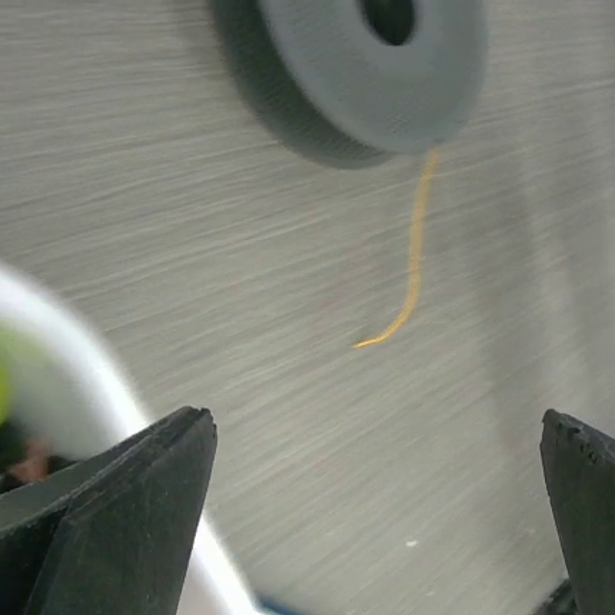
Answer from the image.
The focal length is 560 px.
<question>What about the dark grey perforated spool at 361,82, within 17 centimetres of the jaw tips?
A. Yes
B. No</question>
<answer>B</answer>
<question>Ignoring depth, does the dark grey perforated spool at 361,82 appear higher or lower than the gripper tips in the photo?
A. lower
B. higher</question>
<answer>B</answer>
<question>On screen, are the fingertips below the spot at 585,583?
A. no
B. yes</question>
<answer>A</answer>
